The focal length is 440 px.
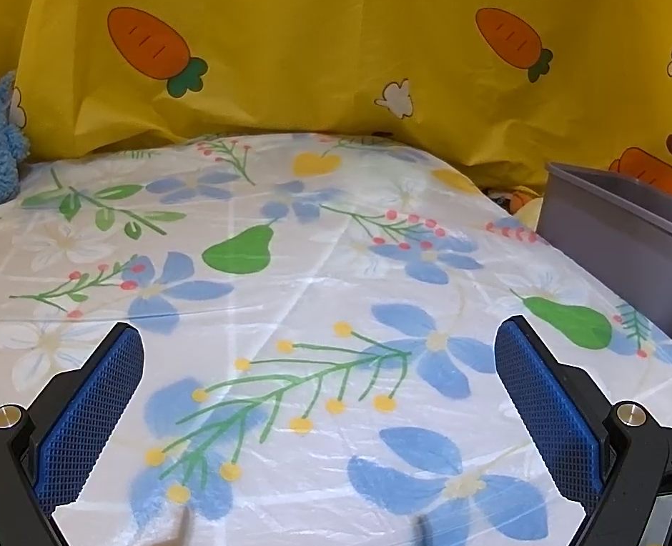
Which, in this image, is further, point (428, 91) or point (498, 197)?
point (498, 197)

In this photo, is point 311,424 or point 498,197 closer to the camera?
point 311,424

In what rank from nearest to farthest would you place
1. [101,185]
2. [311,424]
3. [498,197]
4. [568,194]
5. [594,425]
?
1. [594,425]
2. [311,424]
3. [568,194]
4. [101,185]
5. [498,197]

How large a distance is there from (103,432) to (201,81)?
1.873 feet

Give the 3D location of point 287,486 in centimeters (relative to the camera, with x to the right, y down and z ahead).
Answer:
(-2.3, 10.8, 19.8)

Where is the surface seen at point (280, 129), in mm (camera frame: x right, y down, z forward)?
(-79, -202, 591)

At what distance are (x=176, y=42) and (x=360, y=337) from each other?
475mm

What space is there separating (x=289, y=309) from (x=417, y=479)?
0.510 ft

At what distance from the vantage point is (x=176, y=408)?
0.746 ft

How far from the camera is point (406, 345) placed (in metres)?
0.296

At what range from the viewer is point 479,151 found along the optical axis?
0.684 m

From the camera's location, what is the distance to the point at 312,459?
214mm

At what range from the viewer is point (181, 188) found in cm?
47.0

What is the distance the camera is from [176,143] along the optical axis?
22.27 inches

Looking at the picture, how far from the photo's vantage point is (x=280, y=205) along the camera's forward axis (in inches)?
18.14

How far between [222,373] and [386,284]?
0.157 m

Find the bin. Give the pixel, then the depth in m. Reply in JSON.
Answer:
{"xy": [636, 244], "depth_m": 0.334}

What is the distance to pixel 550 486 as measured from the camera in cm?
20.0
